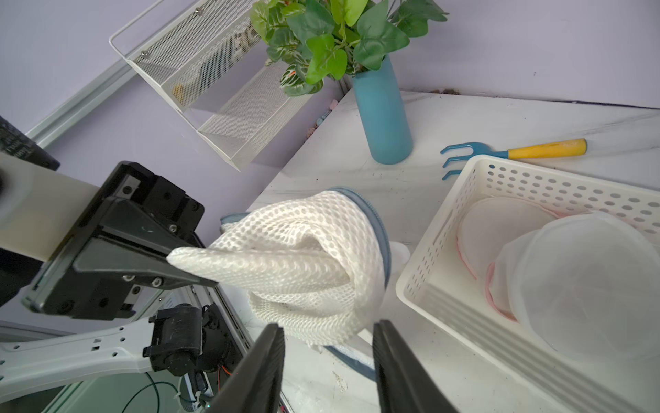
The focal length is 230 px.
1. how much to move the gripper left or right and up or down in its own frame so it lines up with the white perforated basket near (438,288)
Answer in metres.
Move 0.178 metres to the right and 0.194 metres down.
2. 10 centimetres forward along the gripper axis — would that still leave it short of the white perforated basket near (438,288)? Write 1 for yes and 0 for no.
1
